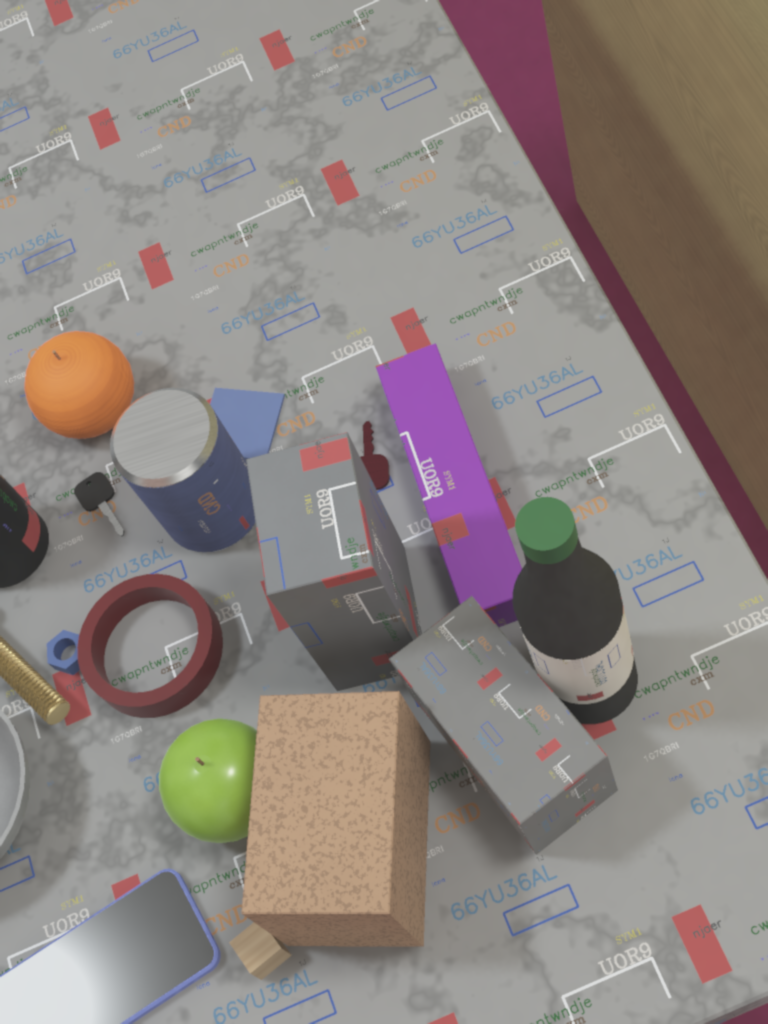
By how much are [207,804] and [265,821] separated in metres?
0.06

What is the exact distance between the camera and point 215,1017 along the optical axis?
0.93 metres

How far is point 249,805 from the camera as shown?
0.93 m

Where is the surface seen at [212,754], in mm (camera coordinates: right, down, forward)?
(-104, 148, 929)

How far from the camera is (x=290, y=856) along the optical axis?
86.1 centimetres

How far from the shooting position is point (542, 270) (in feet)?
3.66

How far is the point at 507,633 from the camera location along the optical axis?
997mm

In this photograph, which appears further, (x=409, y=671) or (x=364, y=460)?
(x=364, y=460)

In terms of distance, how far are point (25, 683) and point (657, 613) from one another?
1.392ft

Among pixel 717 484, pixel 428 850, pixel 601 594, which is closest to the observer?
pixel 601 594

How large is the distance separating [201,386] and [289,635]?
21.9 centimetres

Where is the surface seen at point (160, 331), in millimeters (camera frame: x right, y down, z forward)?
(-171, -138, 1169)

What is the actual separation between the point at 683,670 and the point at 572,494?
0.15m

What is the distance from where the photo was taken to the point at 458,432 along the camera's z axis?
102.9 centimetres

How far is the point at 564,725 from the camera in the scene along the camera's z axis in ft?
2.90

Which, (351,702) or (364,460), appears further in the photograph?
(364,460)

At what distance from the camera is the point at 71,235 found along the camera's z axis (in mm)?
1232
